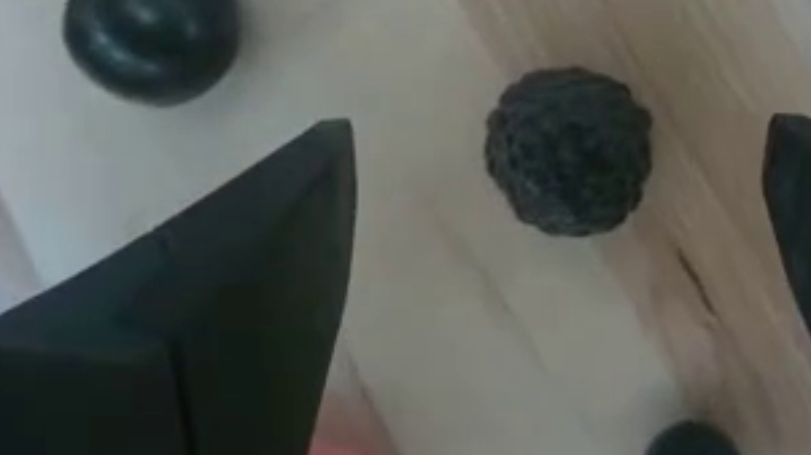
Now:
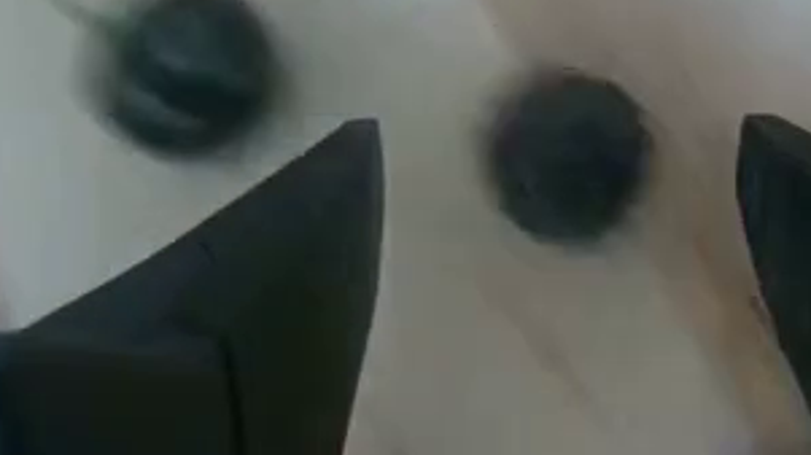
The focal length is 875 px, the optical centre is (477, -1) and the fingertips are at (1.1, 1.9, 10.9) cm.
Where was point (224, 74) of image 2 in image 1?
[189, 29]
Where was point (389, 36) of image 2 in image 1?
[353, 0]
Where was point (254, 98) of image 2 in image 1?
[225, 54]
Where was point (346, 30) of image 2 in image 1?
out of view
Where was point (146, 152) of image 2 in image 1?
[122, 97]
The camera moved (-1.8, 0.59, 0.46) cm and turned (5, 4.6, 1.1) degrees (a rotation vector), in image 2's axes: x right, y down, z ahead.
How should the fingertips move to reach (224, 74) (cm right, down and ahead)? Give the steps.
In image 1: (189, 29)
Lens distortion: small
Without the rotation = (189, 29) rotated by (-5, -4.6, -1.1) degrees = (108, 114)
Parallax in x = 108 - 224 = -116 px
Pixels from centre = 108 - 477 = -369 px
Depth = (focal length × move right - pixels from centre × move ahead) / parallax = (875 × (-1.8) - (-369) × 0.46) / (-116) = (-1575 - (-169.74)) / (-116) = -1405.26 / (-116) = 12.1 cm
Right of the camera = (x - centre x) × depth / focal length = (224 - 477) × 12.1 / 875 = -3.5 cm
Down from the camera = (y - centre y) × depth / focal length = (74 - (-1)) × 12.1 / 875 = 1.0 cm
From the fingertips = (right, down, depth) - fingertips = (-3.5, 1.0, 12.1) - (1.1, 1.9, 10.9) = (-4.6, -0.9, 1.2) cm
Between the fingers? maybe
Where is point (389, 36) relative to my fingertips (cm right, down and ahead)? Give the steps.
In image 1: (353, 0)
Lens distortion: small
Without the rotation = (353, 0) rotated by (-5, -4.6, -1.1) degrees = (280, 80)
Parallax in x = 280 - 389 = -109 px
Pixels from centre = 280 - 477 = -197 px
Depth = (focal length × move right - pixels from centre × move ahead) / parallax = (875 × (-1.8) - (-197) × 0.46) / (-109) = (-1575 - (-90.62)) / (-109) = -1484.38 / (-109) = 13.6 cm
Right of the camera = (x - centre x) × depth / focal length = (389 - 477) × 13.6 / 875 = -1.4 cm
Down from the camera = (y - centre y) × depth / focal length = (36 - (-1)) × 13.6 / 875 = 0.6 cm
From the fingertips = (right, down, depth) - fingertips = (-1.4, 0.6, 13.6) - (1.1, 1.9, 10.9) = (-2.5, -1.3, 2.7) cm
Between the fingers? no
